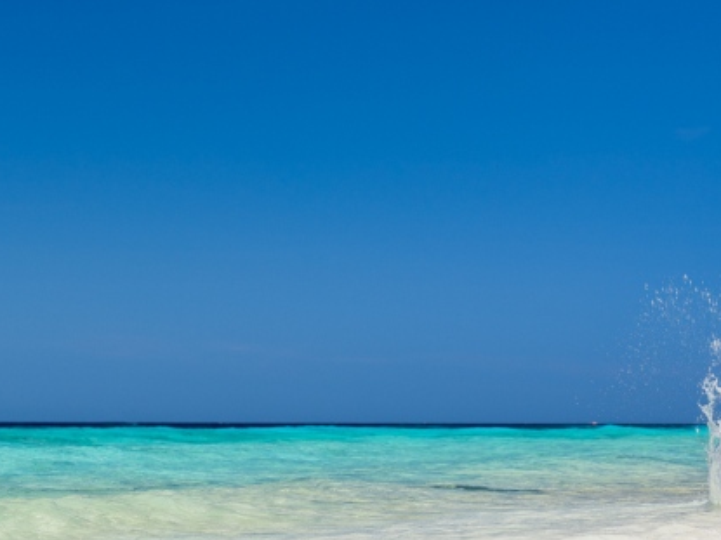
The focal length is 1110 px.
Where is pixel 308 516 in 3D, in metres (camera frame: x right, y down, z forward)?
(-0.45, 2.19, 9.93)

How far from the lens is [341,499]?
11728 mm

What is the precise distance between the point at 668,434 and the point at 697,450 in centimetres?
2221

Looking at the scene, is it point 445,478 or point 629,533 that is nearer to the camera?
point 629,533

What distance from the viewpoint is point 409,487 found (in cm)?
1346

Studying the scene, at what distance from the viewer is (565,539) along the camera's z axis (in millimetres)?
5925

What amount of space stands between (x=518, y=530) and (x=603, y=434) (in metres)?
43.2

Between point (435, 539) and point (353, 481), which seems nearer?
point (435, 539)

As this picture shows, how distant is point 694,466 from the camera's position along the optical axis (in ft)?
56.4

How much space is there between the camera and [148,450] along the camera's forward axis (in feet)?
78.4

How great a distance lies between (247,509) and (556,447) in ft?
58.7

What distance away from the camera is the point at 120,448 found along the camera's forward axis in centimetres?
2496

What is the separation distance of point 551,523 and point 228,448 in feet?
60.6

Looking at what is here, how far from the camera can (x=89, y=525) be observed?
30.8 ft

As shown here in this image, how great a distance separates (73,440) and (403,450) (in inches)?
389

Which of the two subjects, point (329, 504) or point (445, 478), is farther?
point (445, 478)

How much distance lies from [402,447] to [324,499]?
56.4ft

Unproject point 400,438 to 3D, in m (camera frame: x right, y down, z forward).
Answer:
(1.39, 5.76, 37.99)

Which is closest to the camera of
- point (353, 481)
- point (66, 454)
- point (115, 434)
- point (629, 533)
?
point (629, 533)

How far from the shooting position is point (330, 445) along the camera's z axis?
29115mm

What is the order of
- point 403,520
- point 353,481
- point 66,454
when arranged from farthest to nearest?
1. point 66,454
2. point 353,481
3. point 403,520

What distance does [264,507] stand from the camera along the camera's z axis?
35.6 ft

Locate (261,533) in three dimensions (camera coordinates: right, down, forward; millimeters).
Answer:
(-743, 2006, 8534)
